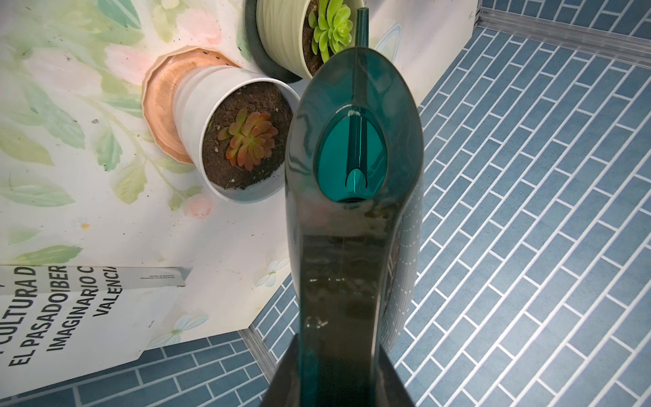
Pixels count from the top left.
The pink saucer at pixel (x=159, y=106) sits 26.3 cm from the camera.
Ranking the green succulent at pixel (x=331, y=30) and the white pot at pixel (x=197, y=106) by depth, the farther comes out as the green succulent.
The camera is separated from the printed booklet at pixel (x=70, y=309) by 27.8 cm.
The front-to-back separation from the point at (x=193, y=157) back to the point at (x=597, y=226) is 29.5 cm.
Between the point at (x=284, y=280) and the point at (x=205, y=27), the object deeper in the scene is the point at (x=284, y=280).
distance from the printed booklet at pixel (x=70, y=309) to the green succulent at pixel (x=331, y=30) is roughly 43.9 cm
